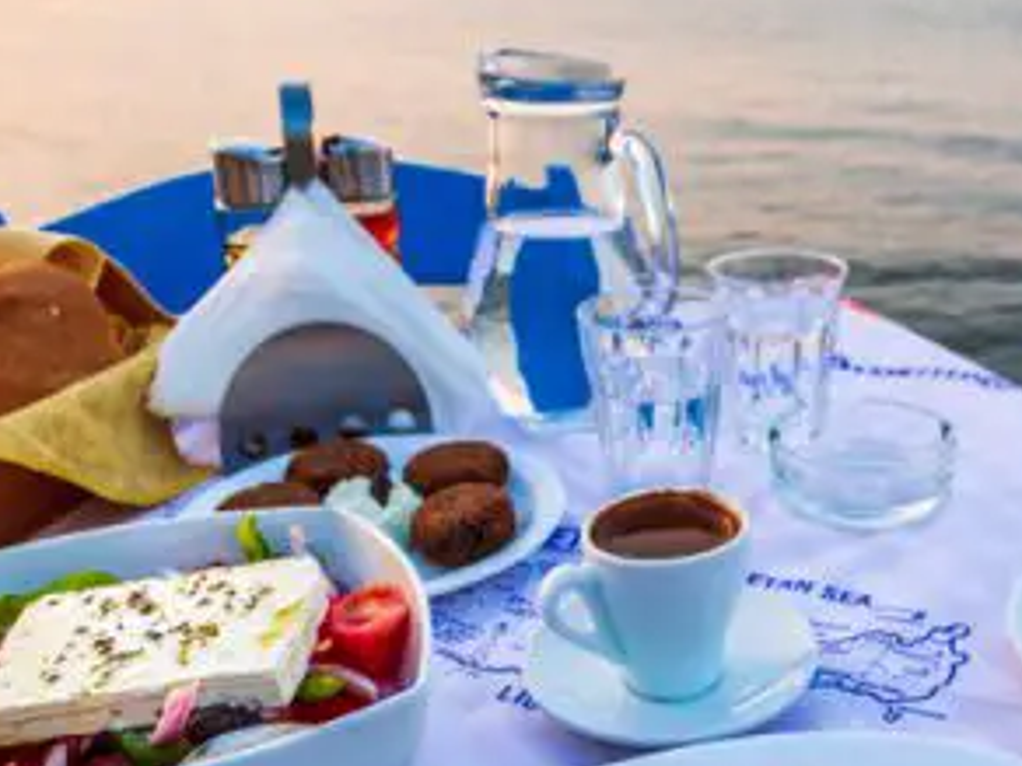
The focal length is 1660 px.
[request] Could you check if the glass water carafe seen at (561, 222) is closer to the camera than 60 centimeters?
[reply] No.
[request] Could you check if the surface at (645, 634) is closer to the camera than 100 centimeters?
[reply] Yes.
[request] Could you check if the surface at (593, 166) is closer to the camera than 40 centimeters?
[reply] No.
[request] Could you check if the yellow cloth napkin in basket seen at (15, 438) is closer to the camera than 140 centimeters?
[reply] Yes.
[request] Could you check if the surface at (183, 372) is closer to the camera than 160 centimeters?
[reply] Yes.
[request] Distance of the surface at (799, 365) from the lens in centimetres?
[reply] Approx. 88.7 centimeters.
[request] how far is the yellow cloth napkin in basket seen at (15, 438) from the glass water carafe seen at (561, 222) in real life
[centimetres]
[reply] Approx. 32.9 centimeters.
